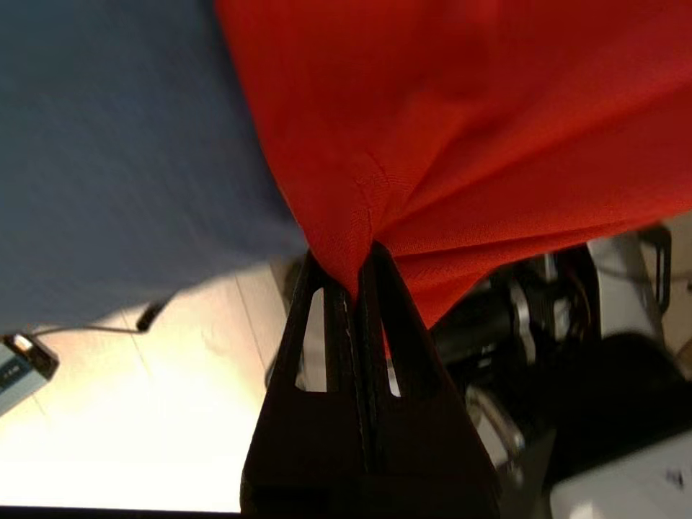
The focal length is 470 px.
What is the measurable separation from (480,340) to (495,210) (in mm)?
571

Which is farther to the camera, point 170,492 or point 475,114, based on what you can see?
point 170,492

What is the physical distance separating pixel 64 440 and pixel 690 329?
4.319 feet

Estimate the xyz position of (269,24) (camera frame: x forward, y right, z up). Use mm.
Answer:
(134, -22, 67)

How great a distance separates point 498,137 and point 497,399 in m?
0.346

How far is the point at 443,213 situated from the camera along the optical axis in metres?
0.153

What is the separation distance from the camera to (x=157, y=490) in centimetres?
92.4

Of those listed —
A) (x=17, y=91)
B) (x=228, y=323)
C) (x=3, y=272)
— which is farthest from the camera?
(x=228, y=323)

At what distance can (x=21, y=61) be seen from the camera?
12.4 cm

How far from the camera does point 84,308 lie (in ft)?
0.652

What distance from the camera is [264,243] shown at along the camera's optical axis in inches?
7.81

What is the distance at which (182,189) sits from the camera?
0.161 meters

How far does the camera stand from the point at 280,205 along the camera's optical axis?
181 millimetres

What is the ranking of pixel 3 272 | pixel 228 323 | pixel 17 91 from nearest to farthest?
pixel 17 91 < pixel 3 272 < pixel 228 323

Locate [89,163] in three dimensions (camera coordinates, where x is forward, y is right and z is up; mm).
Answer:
(144, -82, 31)

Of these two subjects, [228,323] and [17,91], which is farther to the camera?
[228,323]

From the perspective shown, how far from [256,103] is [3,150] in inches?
3.13

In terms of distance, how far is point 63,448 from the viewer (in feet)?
2.693

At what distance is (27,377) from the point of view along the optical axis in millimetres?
707

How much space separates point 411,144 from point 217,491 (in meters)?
1.026

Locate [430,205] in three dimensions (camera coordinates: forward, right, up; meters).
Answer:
(0.151, 0.026, 0.017)

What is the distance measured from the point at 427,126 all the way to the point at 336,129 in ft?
0.091

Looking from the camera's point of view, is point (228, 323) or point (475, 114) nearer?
point (475, 114)
